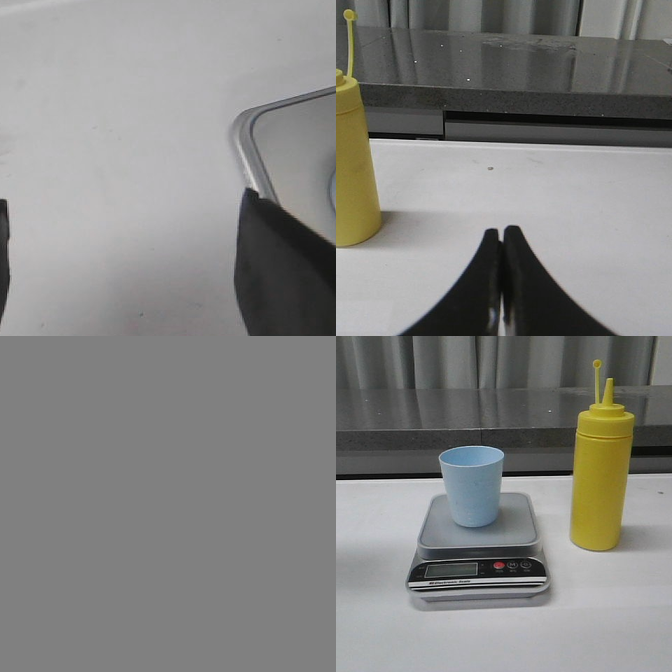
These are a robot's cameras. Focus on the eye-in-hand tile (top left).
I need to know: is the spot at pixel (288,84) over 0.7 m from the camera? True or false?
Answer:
False
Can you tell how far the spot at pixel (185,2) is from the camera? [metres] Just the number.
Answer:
0.414
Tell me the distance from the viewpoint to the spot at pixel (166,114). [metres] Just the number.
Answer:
0.390
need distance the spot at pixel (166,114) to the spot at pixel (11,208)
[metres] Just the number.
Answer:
0.138
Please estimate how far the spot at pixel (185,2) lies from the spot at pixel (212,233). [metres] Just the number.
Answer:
0.193
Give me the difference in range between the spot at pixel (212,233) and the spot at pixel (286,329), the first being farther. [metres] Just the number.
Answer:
0.278
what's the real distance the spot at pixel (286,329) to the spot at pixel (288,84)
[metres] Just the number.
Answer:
0.335
